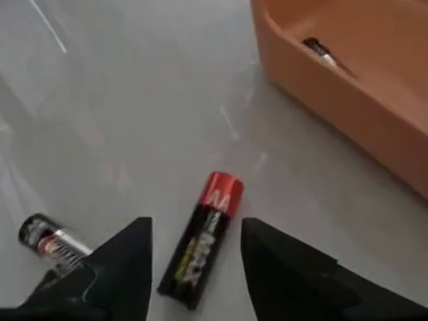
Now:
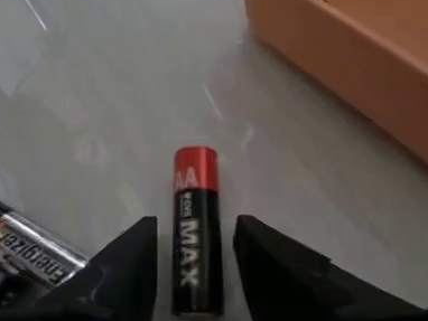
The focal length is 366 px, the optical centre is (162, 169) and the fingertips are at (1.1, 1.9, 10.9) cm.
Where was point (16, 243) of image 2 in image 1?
[68, 254]
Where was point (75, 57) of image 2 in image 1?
[100, 86]
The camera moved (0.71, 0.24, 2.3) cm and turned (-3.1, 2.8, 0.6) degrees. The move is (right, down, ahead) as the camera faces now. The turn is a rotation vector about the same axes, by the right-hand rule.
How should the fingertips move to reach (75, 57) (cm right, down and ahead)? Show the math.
Same point in image 1: (100, 86)
Lens distortion: small
Without the rotation = (100, 86) rotated by (3.1, -2.8, -0.6) degrees = (79, 65)
Shift in y = 65 - 57 = 8 px, too small to triangulate
Depth ≈ 15.7 cm
Right of the camera = (x - centre x) · depth / focal length = (75 - 162) · 15.7 / 366 = -3.7 cm
Down from the camera = (y - centre y) · depth / focal length = (57 - 169) · 15.7 / 366 = -4.8 cm
From the fingertips = (right, down, depth) - fingertips = (-3.7, -4.8, 15.7) - (1.1, 1.9, 10.9) = (-4.8, -6.7, 4.8) cm
Between the fingers? no
